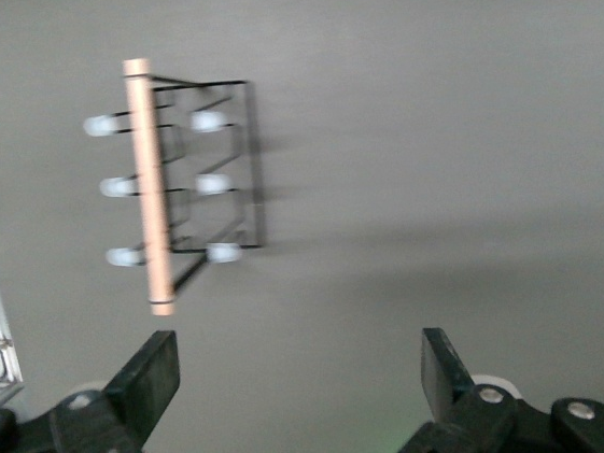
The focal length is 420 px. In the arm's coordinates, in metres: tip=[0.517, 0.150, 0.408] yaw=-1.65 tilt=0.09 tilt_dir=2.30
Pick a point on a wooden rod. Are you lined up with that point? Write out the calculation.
Wooden rod: pixel (136, 70)
Going straight down, the gripper lands at: (338, 199)
Gap right in the picture ≈ -0.176 m
Gap up in the picture ≈ 0.150 m
Picture right, in the arm's axes = (cos(yaw), sin(yaw)) = (cos(-1.65), sin(-1.65)) = (-0.079, -0.997)
Picture up, in the arm's axes = (-sin(yaw), cos(yaw)) = (0.997, -0.079)
Move = gap right · picture right + gap up · picture up = -0.176 · (-0.079, -0.997) + 0.150 · (0.997, -0.079) = (0.163, 0.164) m
New position = tip + move = (0.517, 0.150) + (0.163, 0.164) = (0.680, 0.314) m
Length of the move = √(0.163² + 0.164²) = 0.231 m
Lined up (within 0.02 m)? 0.231 ≥ 0.02, so no
